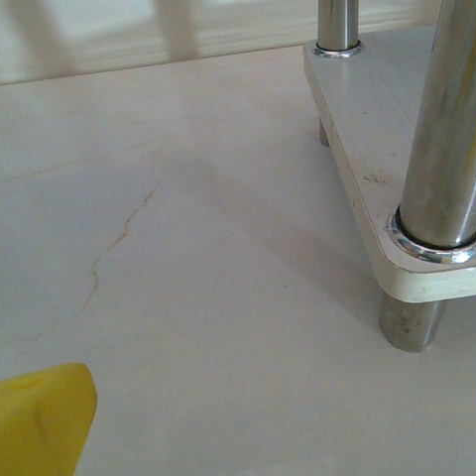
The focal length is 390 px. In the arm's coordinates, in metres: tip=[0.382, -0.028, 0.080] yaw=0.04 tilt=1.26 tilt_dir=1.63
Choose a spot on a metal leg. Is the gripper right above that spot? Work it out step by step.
Metal leg: pixel (408, 322)
Spot straight below the gripper: (301, 468)
Offset right in the image ~ 0.045 m
Offset up in the image ~ 0.045 m
Image right, in the arm's axes = (cos(yaw), sin(yaw)) = (cos(0.04), sin(0.04)) = (0.999, 0.040)
Image up, in the arm's axes = (-sin(yaw), cos(yaw)) = (-0.040, 0.999)
Move = offset right * image right + offset up * image up = 0.045 * (0.999, 0.040) + 0.045 * (-0.040, 0.999) = (0.043, 0.047) m
Target = tip + move = (0.382, -0.028) + (0.043, 0.047) = (0.425, 0.019) m
Length of the move = sqrt(0.043**2 + 0.047**2) = 0.064 m
Lined up (within 0.02 m)? 0.064 >= 0.02, so no
